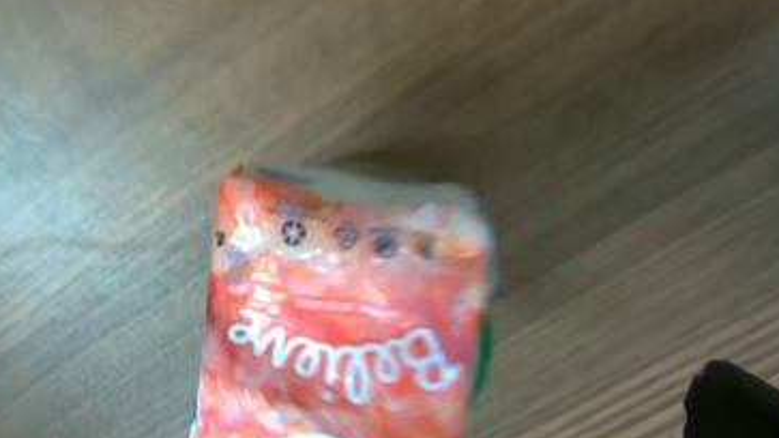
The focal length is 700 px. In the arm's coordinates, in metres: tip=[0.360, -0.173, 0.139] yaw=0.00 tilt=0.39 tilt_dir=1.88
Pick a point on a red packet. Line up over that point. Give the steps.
Red packet: pixel (333, 351)
Going straight down, the gripper lands at: (342, 323)
Gap right in the picture ≈ -0.002 m
Gap up in the picture ≈ -0.005 m
Picture right, in the arm's axes = (cos(yaw), sin(yaw)) = (cos(0.00), sin(0.00)) = (1.000, 0.000)
Picture up, in the arm's axes = (-sin(yaw), cos(yaw)) = (0.000, 1.000)
Move = gap right * picture right + gap up * picture up = -0.002 * (1.000, 0.000) + (-0.005) * (0.000, 1.000) = (-0.002, -0.005) m
Target = tip + move = (0.360, -0.173) + (-0.002, -0.005) = (0.358, -0.178) m
Length of the move = sqrt((-0.002)^2 + (-0.005)^2) = 0.005 m
Lined up before moving (within 0.02 m)? 0.005 < 0.02, so yes
